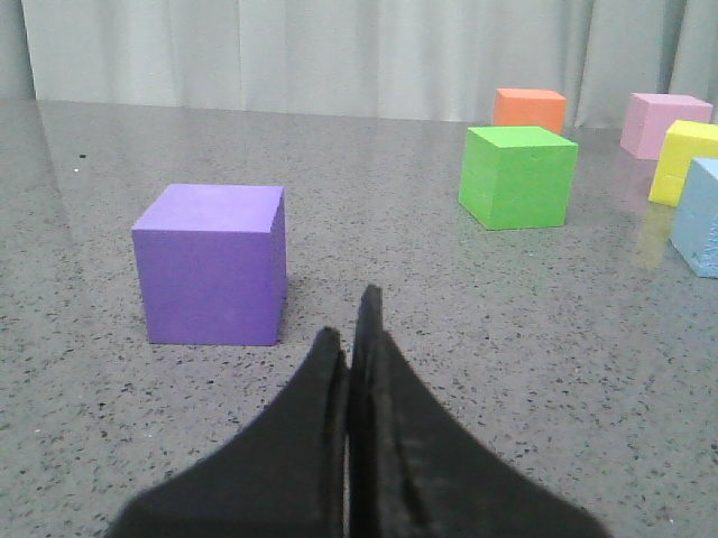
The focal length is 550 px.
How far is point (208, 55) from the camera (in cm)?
72.8
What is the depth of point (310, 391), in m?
0.092
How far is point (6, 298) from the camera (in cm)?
29.4
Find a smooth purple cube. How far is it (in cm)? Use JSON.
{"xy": [211, 263], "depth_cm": 24.3}
